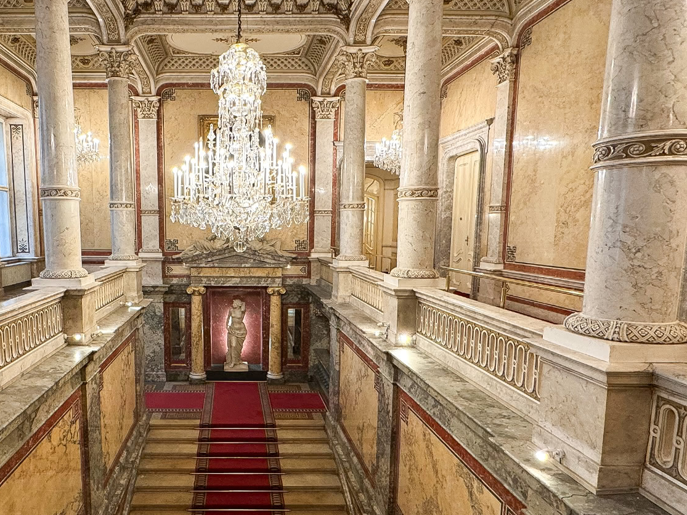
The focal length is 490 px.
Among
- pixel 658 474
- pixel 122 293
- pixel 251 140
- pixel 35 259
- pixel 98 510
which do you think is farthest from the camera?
pixel 35 259

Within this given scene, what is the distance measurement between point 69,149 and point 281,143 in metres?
7.24

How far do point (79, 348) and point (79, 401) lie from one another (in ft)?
1.64

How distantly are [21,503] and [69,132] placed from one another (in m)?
3.28

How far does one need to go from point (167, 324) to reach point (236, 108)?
223 inches

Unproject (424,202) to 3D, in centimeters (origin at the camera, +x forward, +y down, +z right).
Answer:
(489, -49, 67)

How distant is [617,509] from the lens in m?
2.21

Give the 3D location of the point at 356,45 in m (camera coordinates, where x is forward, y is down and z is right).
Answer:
(7.60, -3.07, 0.07)

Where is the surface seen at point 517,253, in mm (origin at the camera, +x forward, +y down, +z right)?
(8758, -23, 2638)

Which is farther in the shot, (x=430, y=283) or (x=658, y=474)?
(x=430, y=283)

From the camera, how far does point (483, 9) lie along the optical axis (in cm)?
861

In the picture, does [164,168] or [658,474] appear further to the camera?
[164,168]

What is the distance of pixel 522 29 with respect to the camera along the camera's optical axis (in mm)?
8630

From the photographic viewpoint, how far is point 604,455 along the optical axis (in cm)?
233

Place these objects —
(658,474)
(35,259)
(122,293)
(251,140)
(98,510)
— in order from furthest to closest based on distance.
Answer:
1. (35,259)
2. (122,293)
3. (251,140)
4. (98,510)
5. (658,474)

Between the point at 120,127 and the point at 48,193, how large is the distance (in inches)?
132

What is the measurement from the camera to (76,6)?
6.51m

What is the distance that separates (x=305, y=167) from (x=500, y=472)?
29.5ft

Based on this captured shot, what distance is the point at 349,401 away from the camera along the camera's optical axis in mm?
6883

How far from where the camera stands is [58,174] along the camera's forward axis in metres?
4.21

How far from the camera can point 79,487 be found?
3918mm

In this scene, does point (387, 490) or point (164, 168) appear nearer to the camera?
point (387, 490)

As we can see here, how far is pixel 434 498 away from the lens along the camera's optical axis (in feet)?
12.7
